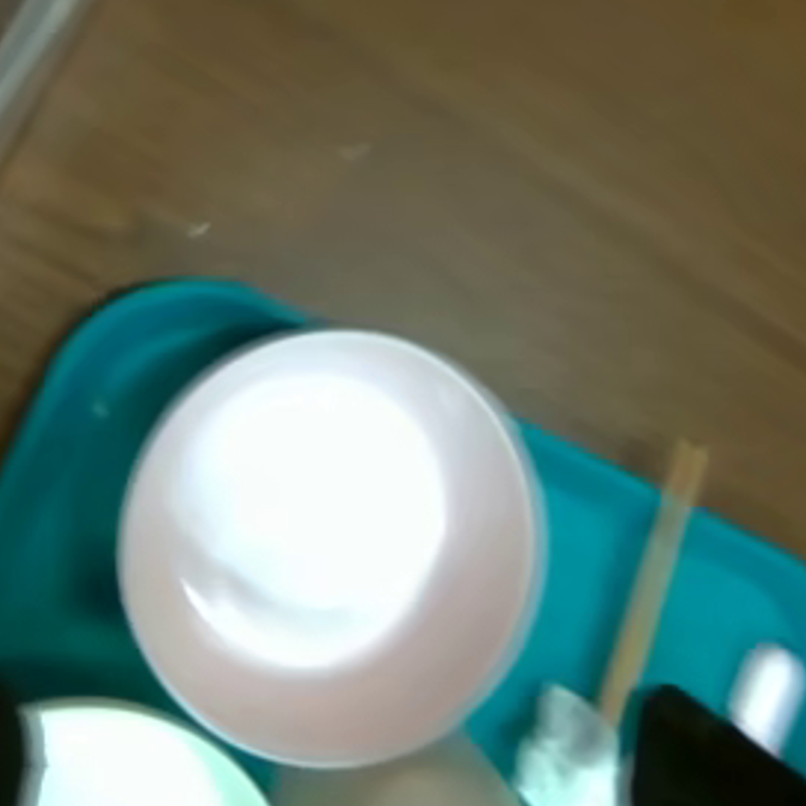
[request] Suppose a robot must pull the teal tray located at (22, 626), not push it, so it ends up further off-centre in the image. Which side of the teal tray located at (22, 626) should the gripper hold, right or left?
1. right
2. left
[reply] 2. left
[request] Suppose the teal tray located at (22, 626) gets nudged to the left in the picture; would it end up more centred?
1. no
2. yes
[reply] 1. no
